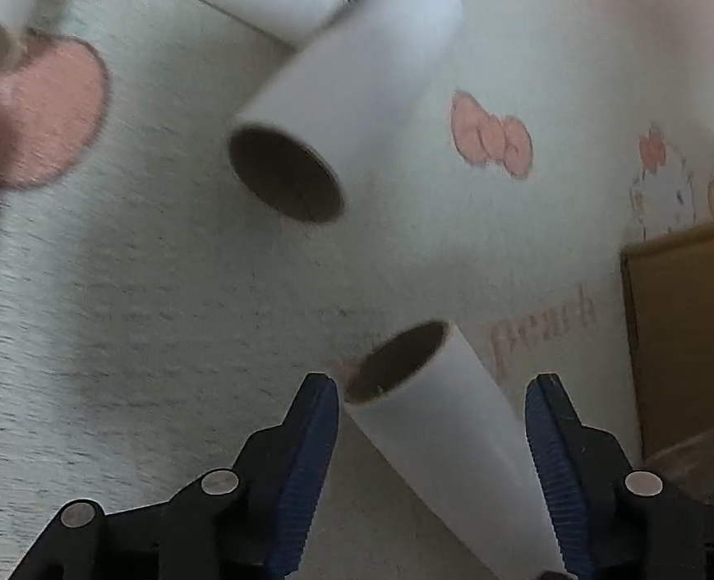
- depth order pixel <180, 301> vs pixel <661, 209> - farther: pixel <661, 209>
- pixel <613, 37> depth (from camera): 12.9 inches
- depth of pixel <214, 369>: 5.7 inches
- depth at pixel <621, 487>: 2.8 inches
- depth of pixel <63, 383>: 4.8 inches
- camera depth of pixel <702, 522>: 2.3 inches
